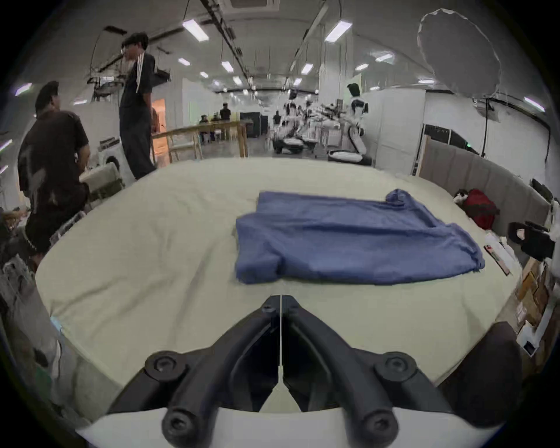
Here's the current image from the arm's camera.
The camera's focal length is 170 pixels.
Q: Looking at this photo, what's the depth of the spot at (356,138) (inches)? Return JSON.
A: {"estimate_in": 87.1}
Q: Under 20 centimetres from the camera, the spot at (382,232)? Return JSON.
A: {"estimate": false}
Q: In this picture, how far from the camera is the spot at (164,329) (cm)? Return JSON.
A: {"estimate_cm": 15.0}
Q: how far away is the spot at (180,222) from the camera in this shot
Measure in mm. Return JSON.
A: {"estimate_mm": 357}
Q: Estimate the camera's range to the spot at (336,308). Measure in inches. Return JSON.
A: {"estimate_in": 7.8}
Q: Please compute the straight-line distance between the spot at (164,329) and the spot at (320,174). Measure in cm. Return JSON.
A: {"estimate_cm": 77.0}
